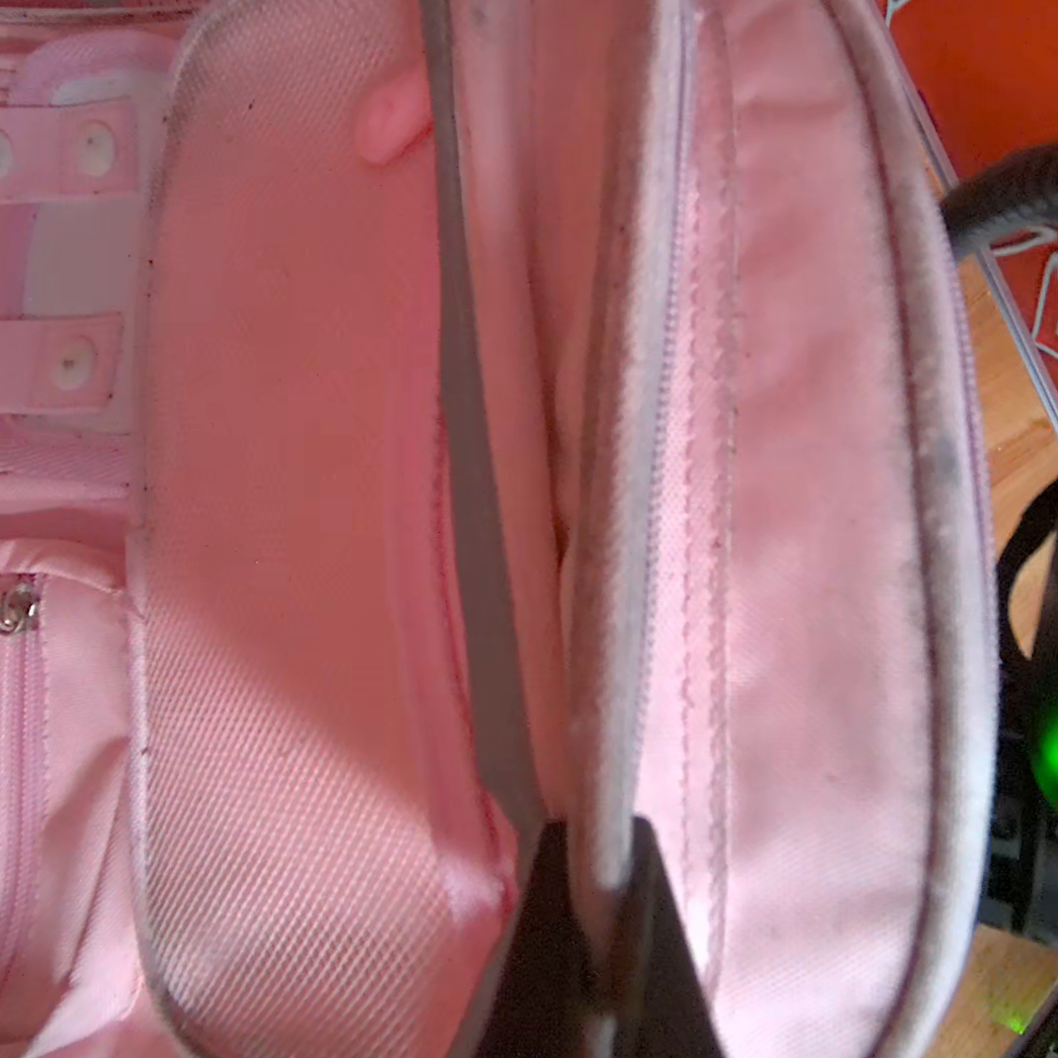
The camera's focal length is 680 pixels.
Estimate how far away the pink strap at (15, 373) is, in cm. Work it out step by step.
Physical size ≈ 3.1 cm
Edge pixels: (14, 320), (17, 414)
Apparent size = √((17 - 14)² + (414 - 320)²) = 94 px
Depth = focal length · physical size / apparent size = 680 · 3.1 / 94 = 22.4 cm
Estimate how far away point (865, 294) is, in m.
0.089
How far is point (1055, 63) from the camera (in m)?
0.461
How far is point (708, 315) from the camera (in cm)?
9.3
